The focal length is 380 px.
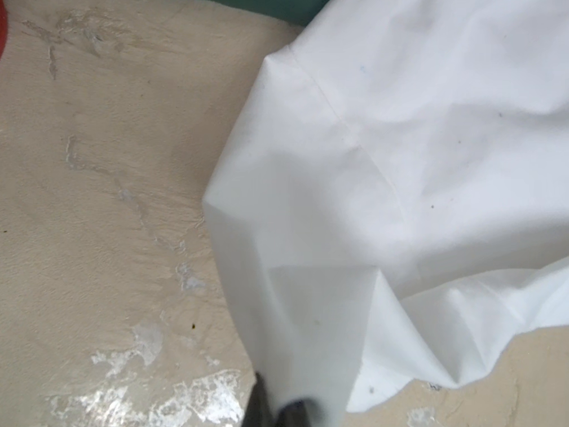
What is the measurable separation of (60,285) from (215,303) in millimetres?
79

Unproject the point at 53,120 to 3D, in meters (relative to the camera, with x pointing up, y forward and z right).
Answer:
(0.047, 0.199, -0.126)

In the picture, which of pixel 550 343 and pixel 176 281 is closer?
pixel 176 281

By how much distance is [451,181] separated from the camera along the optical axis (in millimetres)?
215

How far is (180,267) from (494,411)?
0.194 meters

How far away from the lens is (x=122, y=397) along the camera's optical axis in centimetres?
19.7

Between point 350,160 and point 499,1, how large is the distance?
12.0 centimetres

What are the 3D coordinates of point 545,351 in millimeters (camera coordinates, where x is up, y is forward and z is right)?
(-75, 236, 154)

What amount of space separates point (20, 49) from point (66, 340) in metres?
0.148

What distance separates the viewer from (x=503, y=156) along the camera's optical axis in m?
0.217

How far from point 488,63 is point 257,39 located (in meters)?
0.133

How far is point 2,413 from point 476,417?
0.817ft

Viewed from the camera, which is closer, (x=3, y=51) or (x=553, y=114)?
(x=3, y=51)

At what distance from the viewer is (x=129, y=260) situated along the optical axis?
0.201 m

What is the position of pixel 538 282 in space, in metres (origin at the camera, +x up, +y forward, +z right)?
(-0.032, 0.197, 0.128)

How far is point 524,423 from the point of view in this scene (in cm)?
23.1

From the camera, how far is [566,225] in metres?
0.223

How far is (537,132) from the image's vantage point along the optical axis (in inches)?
8.56

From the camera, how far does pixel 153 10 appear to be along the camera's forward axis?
211mm

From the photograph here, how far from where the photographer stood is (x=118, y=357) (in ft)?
0.650
